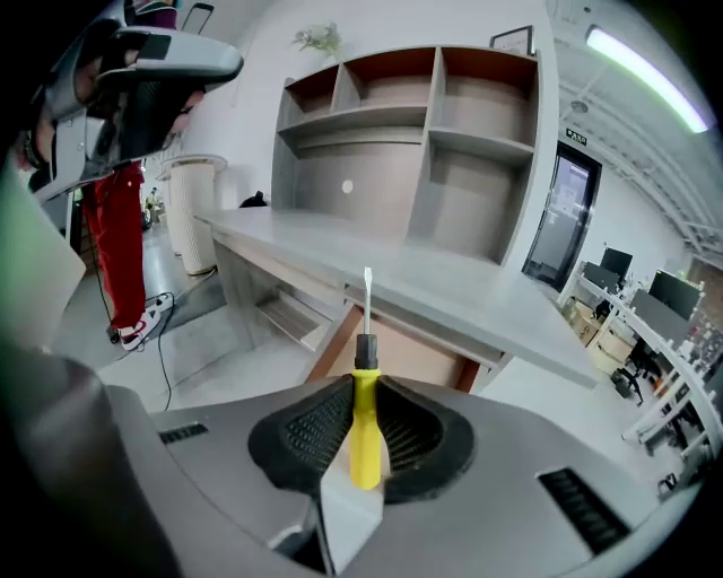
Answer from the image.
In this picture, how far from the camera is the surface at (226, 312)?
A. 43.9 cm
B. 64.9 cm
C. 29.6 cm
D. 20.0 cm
B.

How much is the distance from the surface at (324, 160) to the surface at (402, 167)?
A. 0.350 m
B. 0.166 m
A.

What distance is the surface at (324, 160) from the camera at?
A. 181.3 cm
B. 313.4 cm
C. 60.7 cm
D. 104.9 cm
C.

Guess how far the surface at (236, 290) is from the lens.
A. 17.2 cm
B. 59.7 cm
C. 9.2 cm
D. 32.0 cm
B.

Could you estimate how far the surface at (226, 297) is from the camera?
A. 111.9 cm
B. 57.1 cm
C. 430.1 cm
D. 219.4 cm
B.

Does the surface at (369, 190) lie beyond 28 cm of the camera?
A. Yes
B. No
A.

